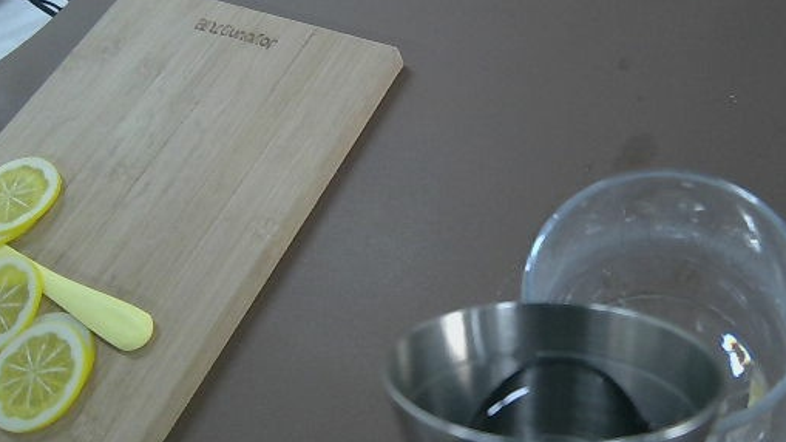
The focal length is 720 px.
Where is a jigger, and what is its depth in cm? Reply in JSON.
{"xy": [558, 421], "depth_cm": 19.2}
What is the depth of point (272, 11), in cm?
51.9
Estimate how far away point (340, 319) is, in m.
0.385
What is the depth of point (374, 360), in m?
0.370
